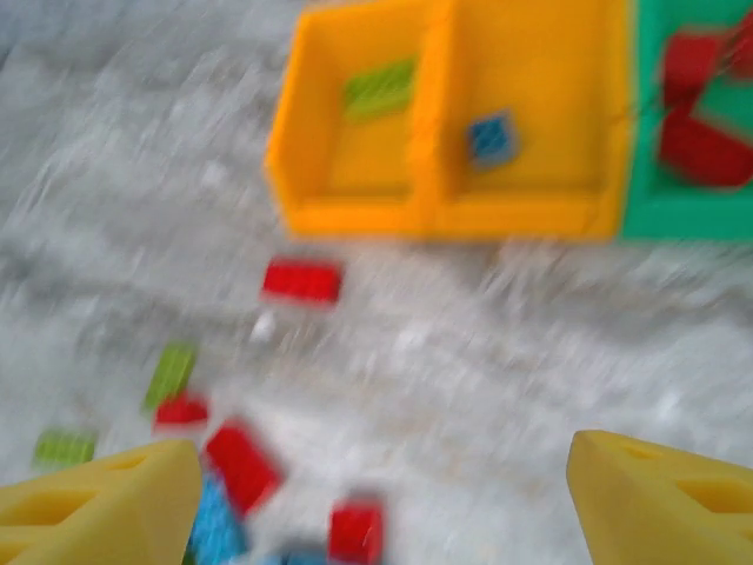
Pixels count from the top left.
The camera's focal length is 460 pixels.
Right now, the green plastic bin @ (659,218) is 0.25 m from the gripper tips.
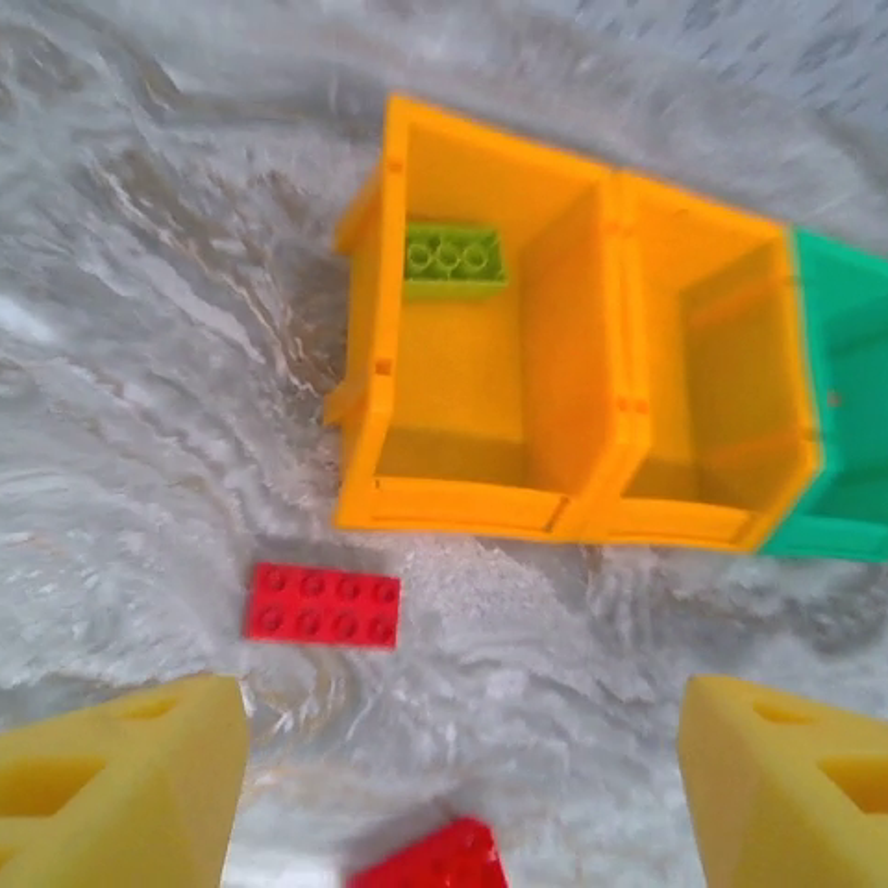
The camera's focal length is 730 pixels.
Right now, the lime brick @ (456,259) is 0.30 m from the gripper tips.
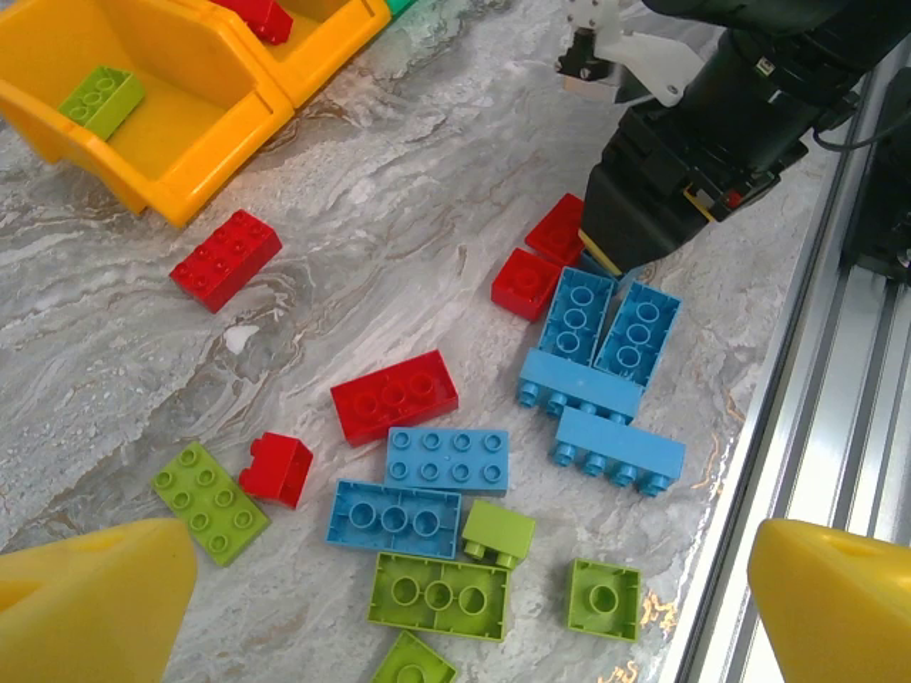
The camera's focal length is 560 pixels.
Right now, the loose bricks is 0.20 m from the gripper tips.
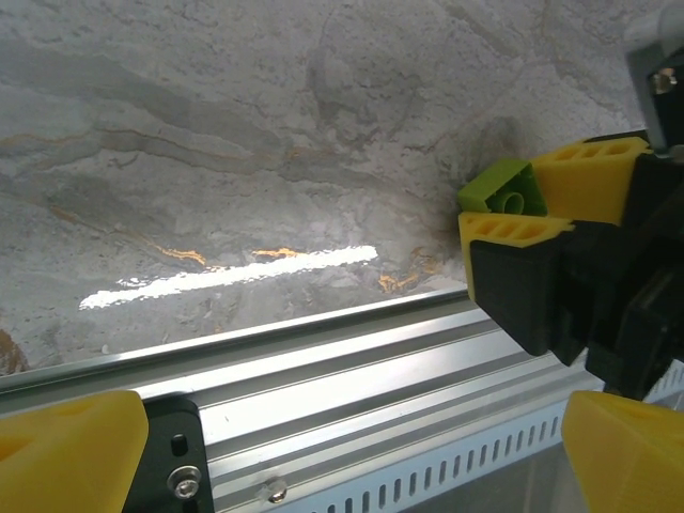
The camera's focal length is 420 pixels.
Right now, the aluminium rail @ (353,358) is 0.12 m from the gripper tips.
